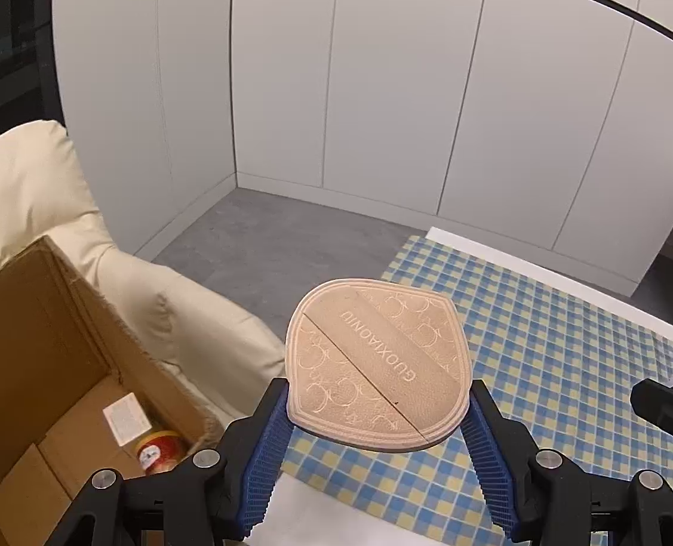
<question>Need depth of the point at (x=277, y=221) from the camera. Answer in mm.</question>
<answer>roughly 1427 millimeters</answer>
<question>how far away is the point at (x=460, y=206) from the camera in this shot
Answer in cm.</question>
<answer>roughly 128.6 centimeters</answer>
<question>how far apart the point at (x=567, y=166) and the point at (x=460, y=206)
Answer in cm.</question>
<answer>roughly 42.9 centimeters</answer>
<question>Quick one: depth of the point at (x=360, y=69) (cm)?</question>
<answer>roughly 110.6 centimeters</answer>
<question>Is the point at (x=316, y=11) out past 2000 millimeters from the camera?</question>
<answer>no</answer>
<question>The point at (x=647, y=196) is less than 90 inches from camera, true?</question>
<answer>yes</answer>
